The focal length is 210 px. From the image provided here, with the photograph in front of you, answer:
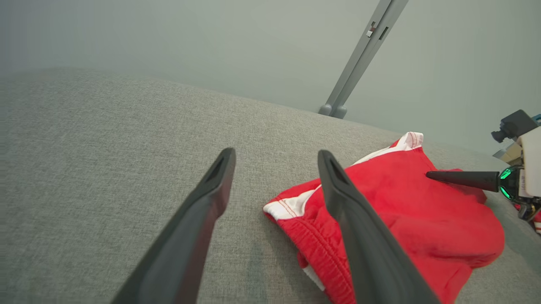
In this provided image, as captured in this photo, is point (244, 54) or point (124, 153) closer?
point (124, 153)

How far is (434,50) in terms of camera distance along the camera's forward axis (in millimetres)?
583

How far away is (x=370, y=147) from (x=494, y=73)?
0.73m

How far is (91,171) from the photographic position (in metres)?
0.16

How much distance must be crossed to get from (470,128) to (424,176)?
81.9 centimetres

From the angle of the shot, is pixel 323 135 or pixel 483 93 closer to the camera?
pixel 323 135

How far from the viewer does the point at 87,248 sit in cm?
12.6

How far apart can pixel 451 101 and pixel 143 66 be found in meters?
0.97

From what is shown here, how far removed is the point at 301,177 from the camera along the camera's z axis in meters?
0.22

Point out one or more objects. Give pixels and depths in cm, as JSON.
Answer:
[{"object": "grey metal post", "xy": [359, 59], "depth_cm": 58.3}, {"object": "garment", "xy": [405, 210], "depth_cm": 22.4}]

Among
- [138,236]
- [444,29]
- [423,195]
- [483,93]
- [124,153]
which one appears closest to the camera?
[138,236]

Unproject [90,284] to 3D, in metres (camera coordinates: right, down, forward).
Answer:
(-0.105, 0.081, 0.114)

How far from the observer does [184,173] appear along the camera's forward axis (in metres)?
0.18

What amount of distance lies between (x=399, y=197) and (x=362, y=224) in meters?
0.21

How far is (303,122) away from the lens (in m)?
0.32

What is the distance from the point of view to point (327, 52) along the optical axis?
0.55 meters

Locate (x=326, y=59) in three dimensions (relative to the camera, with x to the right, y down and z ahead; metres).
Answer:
(0.153, -0.238, 0.566)

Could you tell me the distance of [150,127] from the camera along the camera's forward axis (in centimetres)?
21.5
